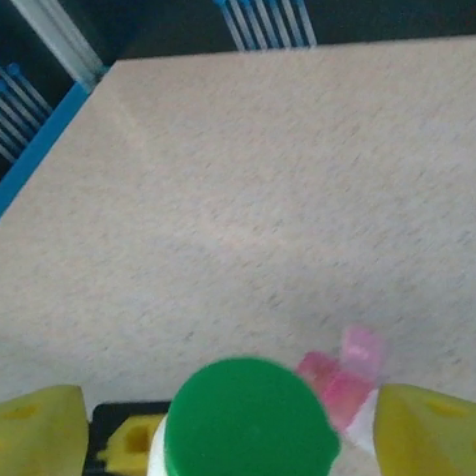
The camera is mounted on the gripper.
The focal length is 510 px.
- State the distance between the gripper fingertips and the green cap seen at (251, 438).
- 3 centimeters.
